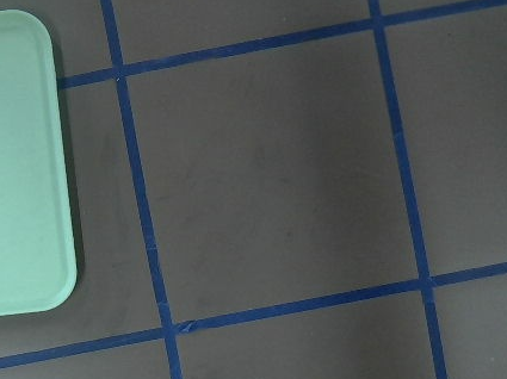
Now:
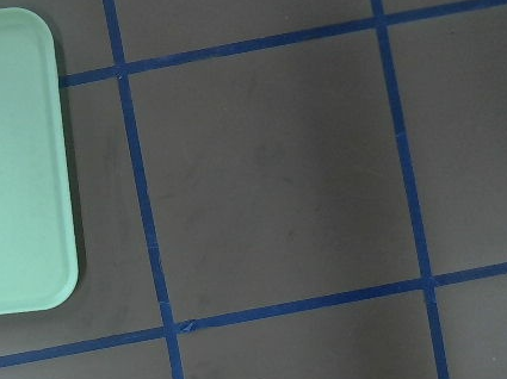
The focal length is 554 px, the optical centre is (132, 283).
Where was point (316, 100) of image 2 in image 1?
[314, 101]
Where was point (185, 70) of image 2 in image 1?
[183, 72]
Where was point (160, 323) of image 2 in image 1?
[159, 324]
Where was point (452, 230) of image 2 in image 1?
[450, 231]
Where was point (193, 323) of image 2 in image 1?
[192, 324]
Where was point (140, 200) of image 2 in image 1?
[138, 202]
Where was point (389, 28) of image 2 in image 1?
[386, 29]
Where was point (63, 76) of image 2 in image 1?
[61, 78]
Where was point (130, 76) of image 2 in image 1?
[128, 78]
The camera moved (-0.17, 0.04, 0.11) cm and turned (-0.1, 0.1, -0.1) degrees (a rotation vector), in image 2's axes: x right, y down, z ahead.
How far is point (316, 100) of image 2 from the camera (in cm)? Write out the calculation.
In image 1: (314, 101)
Lens distortion: small
Corrected for the turn = (314, 101) rotated by (0.1, -0.1, 0.1) degrees = (313, 100)
Disparity in x = 313 − 316 = -3 px, too small to triangulate
Depth ≈ 49.4 cm
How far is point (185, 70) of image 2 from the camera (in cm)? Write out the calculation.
In image 1: (183, 72)
Lens distortion: small
Corrected for the turn = (183, 72) rotated by (0.1, -0.1, 0.1) degrees = (182, 71)
Disparity in x = 182 − 185 = -3 px, too small to triangulate
Depth ≈ 49.3 cm
